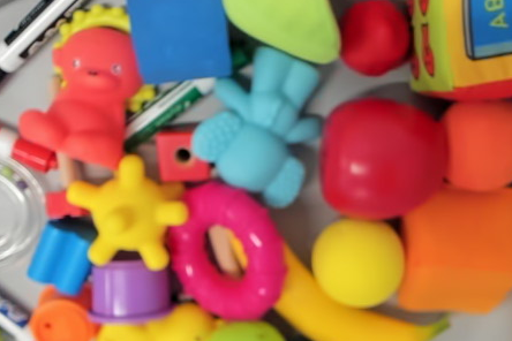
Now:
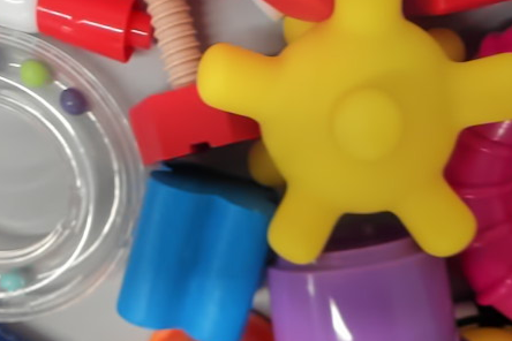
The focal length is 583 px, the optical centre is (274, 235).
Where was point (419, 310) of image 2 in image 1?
[145, 288]
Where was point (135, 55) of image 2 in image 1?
[51, 170]
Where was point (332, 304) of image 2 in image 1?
[113, 282]
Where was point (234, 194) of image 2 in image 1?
[83, 233]
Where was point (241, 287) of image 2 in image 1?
[80, 272]
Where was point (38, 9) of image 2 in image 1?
[13, 150]
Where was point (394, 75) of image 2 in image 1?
[134, 205]
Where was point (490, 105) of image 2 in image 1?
[169, 219]
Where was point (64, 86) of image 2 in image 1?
[18, 179]
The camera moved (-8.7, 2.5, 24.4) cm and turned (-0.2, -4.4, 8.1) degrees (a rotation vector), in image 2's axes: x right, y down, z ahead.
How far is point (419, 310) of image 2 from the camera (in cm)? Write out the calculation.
Match in image 1: (145, 288)
Lens distortion: small
Without the rotation = (145, 288) rotated by (0.2, 4.4, -8.1) degrees = (200, 300)
Shift in x = 200 - 419 = -219 px
Pixels from centre = 200 - 274 = -74 px
Depth = (focal length * move right - pixels from centre * move ahead) / shift = (583 * (-8.7) - (-74) * 24.4) / (-219) = (-5072.1 - (-1805.6)) / (-219) = -3266.5 / (-219) = 14.9 cm
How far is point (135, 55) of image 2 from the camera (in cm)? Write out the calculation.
Match in image 1: (51, 170)
Lens distortion: small
Without the rotation = (51, 170) rotated by (0.2, 4.4, -8.1) degrees = (94, 198)
Shift in y = 198 - 55 = 143 px
Pixels from centre = 198 - 235 = -37 px
Depth = (focal length * move down - pixels from centre * move ahead) / shift = (583 * 2.5 - (-37) * 24.4) / 143 = (1457.5 - (-902.8)) / 143 = 2360.3 / 143 = 16.5 cm
